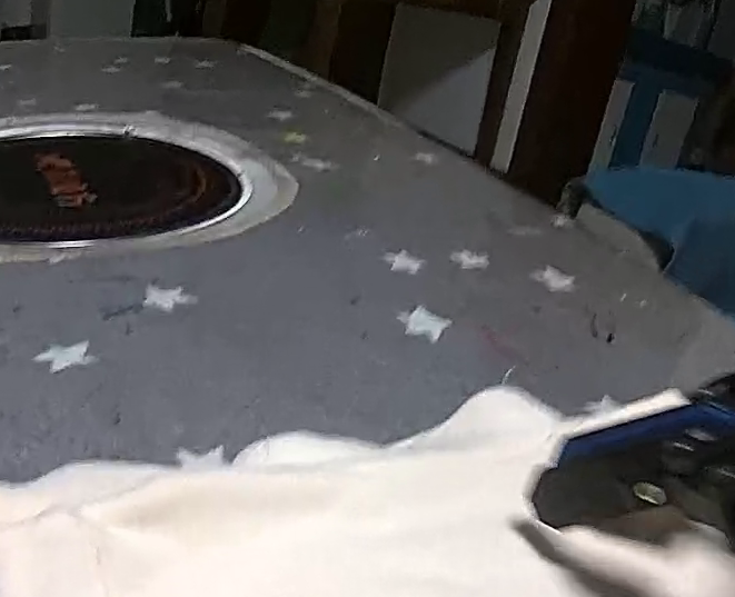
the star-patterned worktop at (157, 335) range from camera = 0.340 m.
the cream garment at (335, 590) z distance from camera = 0.195 m.
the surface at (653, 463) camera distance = 0.193 m.
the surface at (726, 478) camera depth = 0.159 m.
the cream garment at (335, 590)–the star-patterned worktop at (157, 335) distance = 0.175 m.
